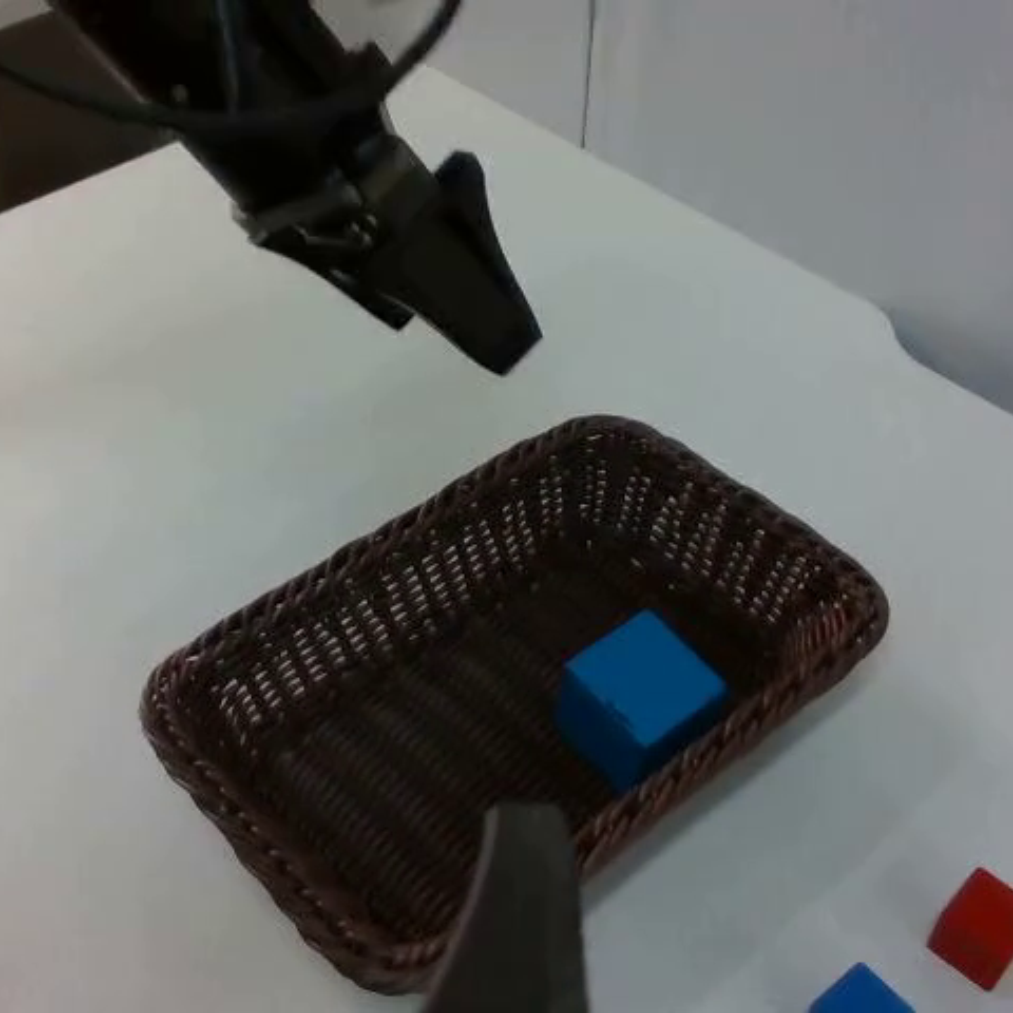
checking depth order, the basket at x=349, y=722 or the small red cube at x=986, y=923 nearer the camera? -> the small red cube
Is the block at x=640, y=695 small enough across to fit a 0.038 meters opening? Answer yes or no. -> no
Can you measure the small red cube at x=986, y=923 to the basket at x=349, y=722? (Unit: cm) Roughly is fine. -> Close to 28 centimeters.
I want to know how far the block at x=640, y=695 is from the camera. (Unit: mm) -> About 537 millimeters from the camera.
